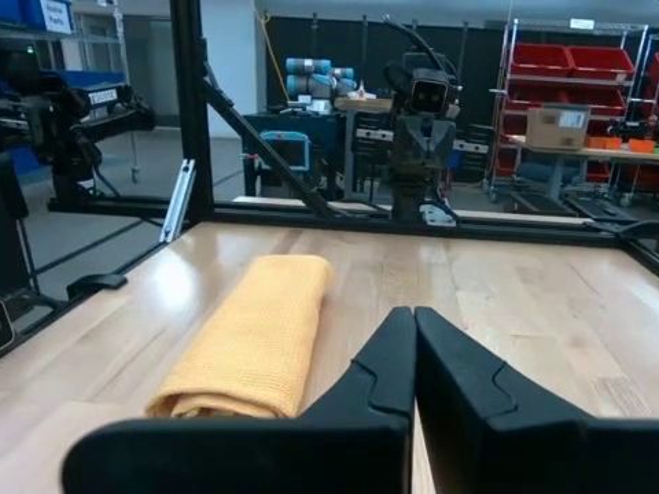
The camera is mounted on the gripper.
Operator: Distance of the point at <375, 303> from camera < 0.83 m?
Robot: Yes
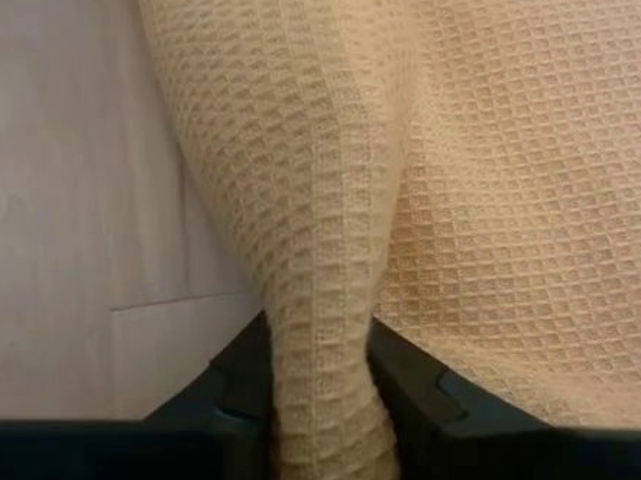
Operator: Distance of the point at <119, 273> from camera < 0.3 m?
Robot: Yes
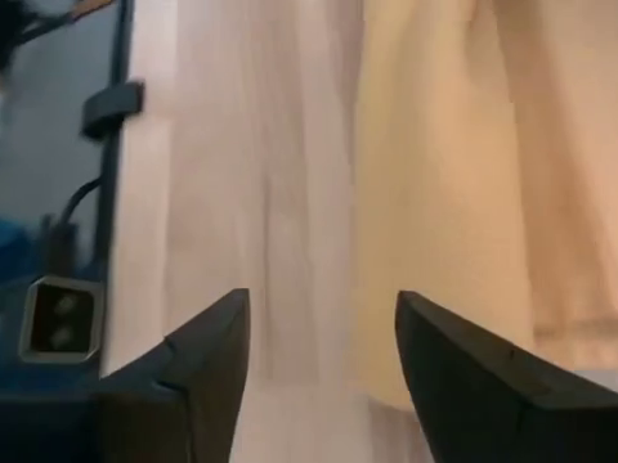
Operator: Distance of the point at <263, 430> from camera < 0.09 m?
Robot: No
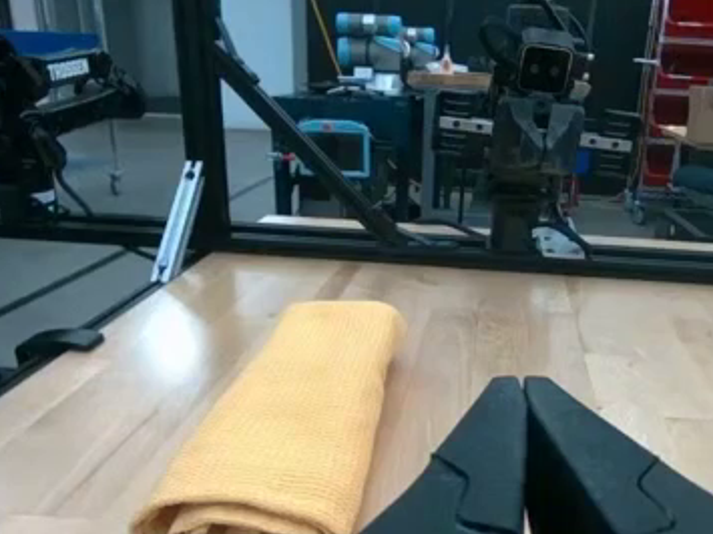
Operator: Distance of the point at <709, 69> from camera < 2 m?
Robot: No
